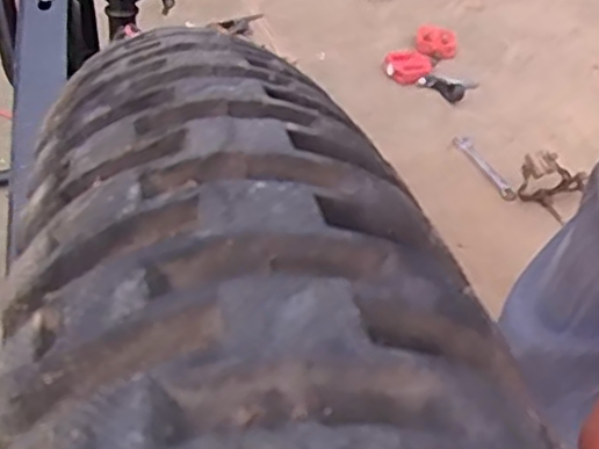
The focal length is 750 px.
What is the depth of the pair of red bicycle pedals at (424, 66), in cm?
138.3
